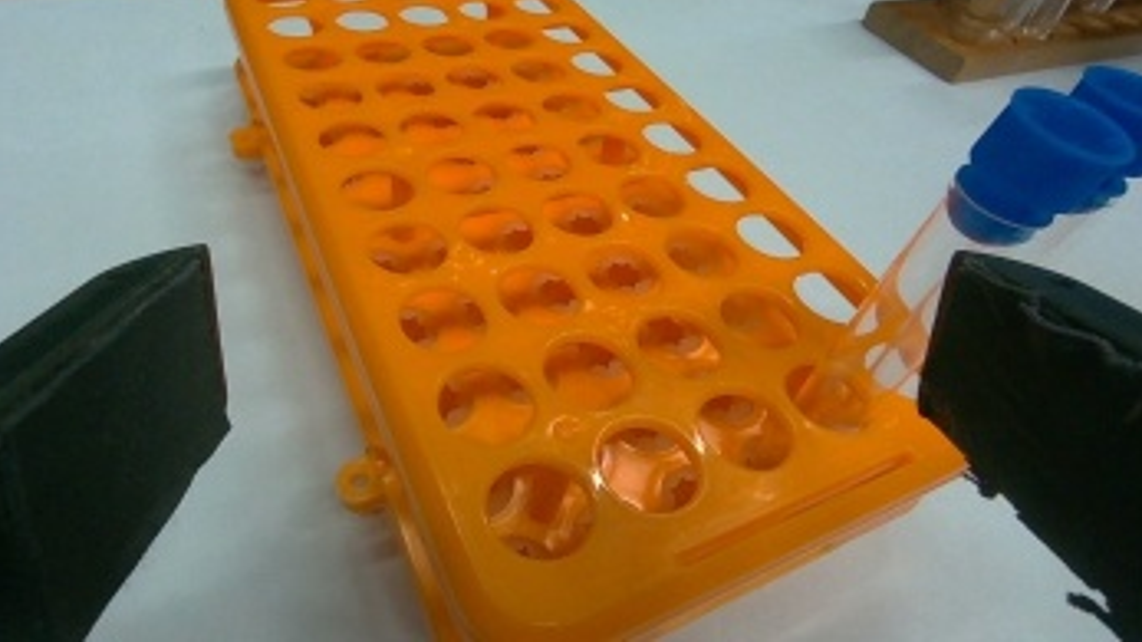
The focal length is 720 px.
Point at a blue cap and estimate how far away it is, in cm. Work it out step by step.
Pixel: (1054, 149)
Edges: (985, 136), (1078, 209)
Apparent span = √((1078 − 985)² + (209 − 136)²) = 118 px
True span ≈ 1.6 cm
Distance from the camera = focal length × true span / apparent span = 720 × 1.6 / 118 = 9.8 cm
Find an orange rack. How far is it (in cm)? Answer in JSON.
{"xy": [587, 294], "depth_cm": 16.0}
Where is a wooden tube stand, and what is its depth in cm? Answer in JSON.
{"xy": [942, 27], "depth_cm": 38.3}
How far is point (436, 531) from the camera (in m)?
0.120
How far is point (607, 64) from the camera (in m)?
0.248
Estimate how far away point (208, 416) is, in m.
0.084
